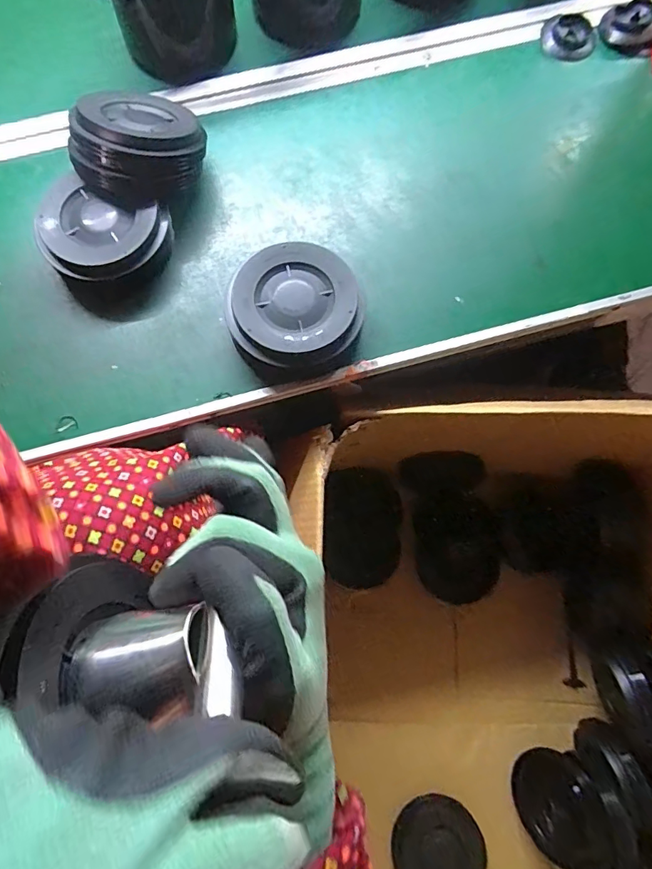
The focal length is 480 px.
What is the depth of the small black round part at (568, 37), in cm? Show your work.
Edge pixels: (540, 37), (597, 37)
True span ≈ 6.5 cm
Span in the image = 597 − 540 = 57 px
Depth = focal length × true span ÷ span in the image = 480 × 6.5 ÷ 57 = 54.7 cm
